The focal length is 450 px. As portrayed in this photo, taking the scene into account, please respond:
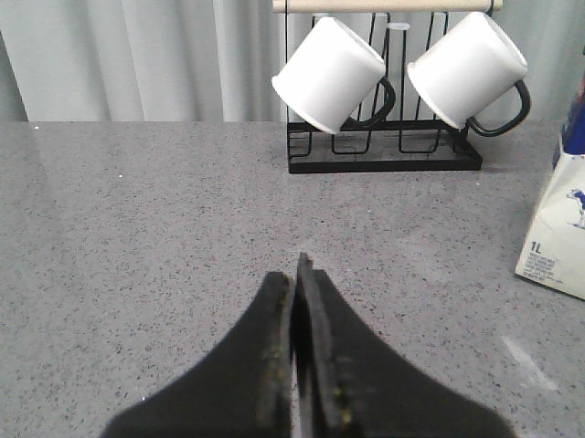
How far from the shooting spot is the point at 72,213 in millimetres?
459

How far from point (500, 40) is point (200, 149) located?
0.365 m

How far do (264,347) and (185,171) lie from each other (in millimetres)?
481

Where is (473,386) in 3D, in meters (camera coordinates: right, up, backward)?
(0.112, -0.115, -0.282)

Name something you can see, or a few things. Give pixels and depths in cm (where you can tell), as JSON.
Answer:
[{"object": "milk", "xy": [559, 220], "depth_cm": 32.5}, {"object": "black wire rack", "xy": [384, 151]}]

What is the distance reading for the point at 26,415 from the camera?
266 millimetres

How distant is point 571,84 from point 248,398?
0.745 meters

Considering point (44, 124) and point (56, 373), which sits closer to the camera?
point (56, 373)

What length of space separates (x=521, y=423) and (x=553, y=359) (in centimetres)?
6.1

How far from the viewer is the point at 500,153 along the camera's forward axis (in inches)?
22.61

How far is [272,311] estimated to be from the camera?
3.53 inches

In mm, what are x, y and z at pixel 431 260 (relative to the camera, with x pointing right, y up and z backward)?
(119, -51, -388)

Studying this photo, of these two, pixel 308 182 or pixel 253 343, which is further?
pixel 308 182

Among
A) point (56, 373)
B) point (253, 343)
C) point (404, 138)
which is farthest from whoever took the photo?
point (404, 138)

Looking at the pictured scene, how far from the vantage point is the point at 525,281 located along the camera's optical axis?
0.365 meters

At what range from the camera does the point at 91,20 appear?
0.607 metres

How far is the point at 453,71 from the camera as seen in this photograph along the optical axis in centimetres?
45.1

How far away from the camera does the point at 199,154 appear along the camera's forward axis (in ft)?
1.891
